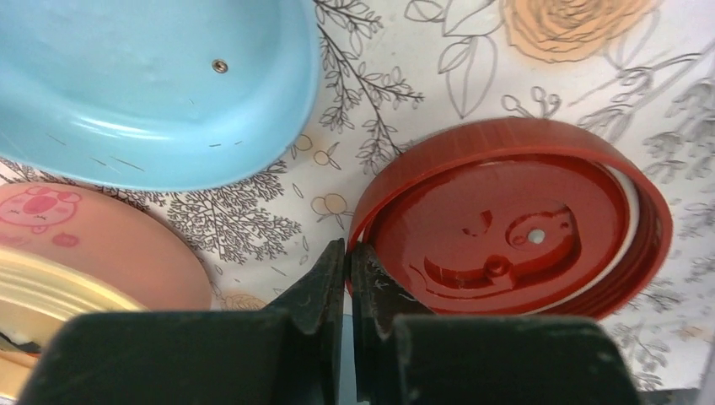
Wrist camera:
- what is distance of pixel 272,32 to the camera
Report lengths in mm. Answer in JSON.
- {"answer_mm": 97}
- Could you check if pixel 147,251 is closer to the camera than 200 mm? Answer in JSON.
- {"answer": true}
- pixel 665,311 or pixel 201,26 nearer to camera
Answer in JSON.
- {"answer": "pixel 201,26"}
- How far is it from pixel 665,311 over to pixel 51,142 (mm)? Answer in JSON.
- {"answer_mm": 269}
